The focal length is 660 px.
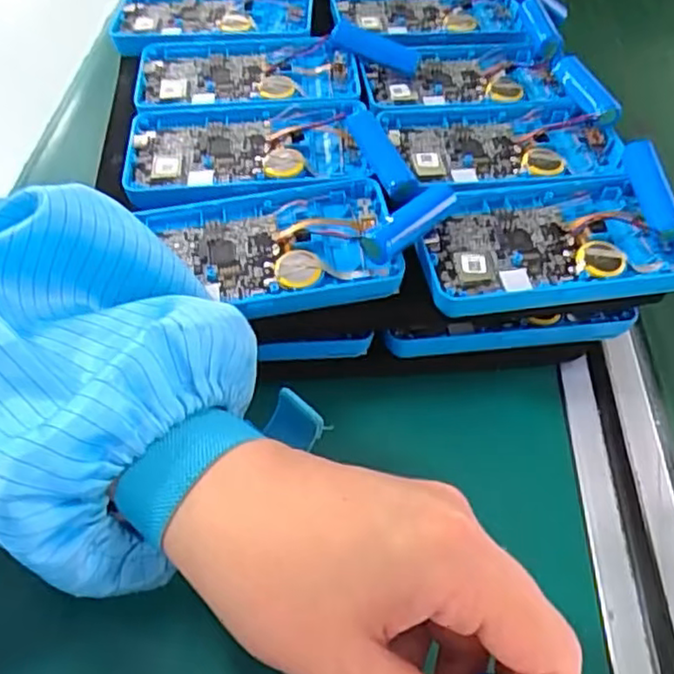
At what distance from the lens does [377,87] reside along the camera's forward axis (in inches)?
14.29

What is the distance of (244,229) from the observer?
0.973ft

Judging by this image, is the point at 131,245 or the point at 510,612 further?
the point at 131,245

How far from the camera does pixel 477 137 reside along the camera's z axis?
0.34 meters

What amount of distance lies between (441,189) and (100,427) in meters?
0.19

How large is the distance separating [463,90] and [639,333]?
0.16 meters

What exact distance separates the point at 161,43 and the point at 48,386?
0.857ft

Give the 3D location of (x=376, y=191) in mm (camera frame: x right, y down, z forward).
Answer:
(18, -67, 303)

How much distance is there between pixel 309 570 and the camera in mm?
166

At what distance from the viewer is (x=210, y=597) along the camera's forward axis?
175 millimetres

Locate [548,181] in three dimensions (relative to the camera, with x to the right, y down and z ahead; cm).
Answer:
(10.1, -7.4, 31.7)

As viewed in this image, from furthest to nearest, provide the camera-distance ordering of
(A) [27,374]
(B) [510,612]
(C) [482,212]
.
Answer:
(C) [482,212]
(A) [27,374]
(B) [510,612]

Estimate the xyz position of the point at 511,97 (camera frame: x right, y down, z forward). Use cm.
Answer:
(9.5, -13.0, 36.0)

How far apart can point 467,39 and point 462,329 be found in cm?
20.0

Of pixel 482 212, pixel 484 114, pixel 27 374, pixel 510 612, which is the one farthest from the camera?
pixel 484 114

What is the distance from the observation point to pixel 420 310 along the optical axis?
0.28m

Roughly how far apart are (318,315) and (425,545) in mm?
139

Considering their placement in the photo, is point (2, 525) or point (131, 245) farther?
point (131, 245)

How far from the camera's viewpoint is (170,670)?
0.769ft

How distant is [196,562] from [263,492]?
26mm

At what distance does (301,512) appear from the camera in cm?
17.2

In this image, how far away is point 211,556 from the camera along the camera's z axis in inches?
6.78

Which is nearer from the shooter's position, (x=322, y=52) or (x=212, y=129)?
(x=212, y=129)
